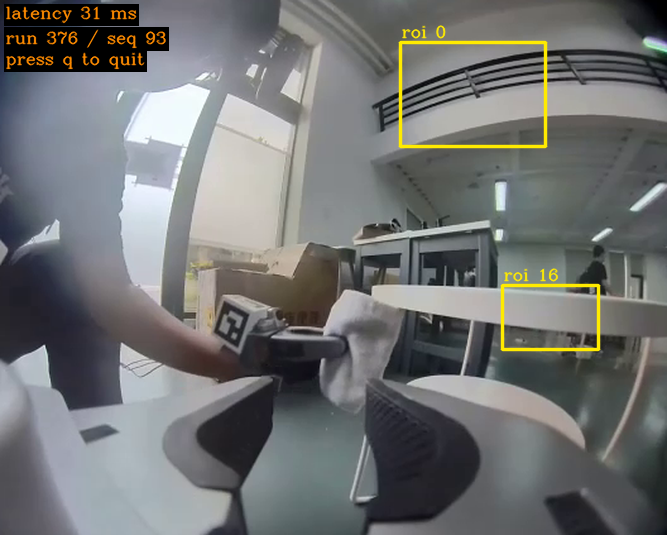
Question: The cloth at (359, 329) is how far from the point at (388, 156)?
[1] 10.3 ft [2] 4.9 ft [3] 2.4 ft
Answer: [1]

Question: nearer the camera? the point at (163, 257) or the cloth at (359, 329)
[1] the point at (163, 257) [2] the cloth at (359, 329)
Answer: [2]

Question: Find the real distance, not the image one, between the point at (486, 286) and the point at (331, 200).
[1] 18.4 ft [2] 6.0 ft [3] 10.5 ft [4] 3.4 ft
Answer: [2]

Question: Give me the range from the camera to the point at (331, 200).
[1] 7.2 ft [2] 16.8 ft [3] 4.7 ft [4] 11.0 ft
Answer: [1]

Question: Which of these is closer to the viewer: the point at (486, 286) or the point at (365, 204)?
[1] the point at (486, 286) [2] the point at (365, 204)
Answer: [1]

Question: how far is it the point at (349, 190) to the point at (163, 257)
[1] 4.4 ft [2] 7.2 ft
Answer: [2]

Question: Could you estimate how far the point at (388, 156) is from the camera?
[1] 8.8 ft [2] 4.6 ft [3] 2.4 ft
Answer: [1]

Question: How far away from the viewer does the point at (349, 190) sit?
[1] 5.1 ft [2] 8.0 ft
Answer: [2]

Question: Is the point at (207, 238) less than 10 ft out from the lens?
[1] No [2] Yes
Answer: [2]

